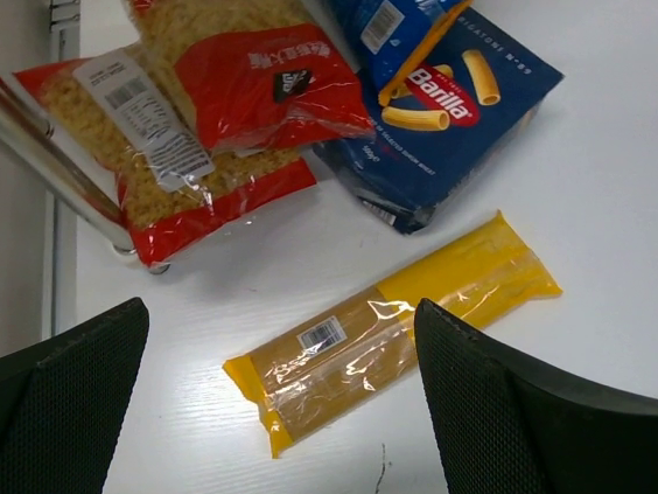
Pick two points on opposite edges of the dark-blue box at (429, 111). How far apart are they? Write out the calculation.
Physical size ≈ 21.1 cm
Endpoints: (351, 191), (507, 33)
Size in the image = √((507 - 351)² + (191 - 33)²) = 222 px
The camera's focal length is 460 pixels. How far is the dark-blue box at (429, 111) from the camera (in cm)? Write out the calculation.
Distance = focal length · physical size / size in the image = 460 · 21.1 / 222 = 43.7 cm
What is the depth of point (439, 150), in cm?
40.6
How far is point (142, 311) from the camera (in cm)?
14.6
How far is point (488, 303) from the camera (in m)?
0.398
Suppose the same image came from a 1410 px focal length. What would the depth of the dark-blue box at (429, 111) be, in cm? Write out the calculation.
Distance = focal length · physical size / size in the image = 1410 · 21.1 / 222 = 134.0 cm
